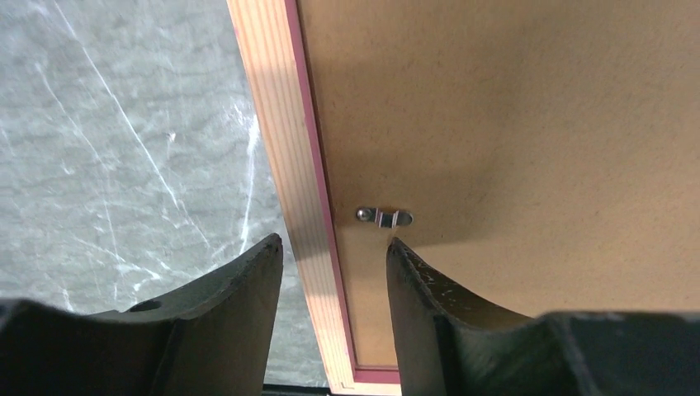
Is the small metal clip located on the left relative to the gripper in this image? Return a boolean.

false

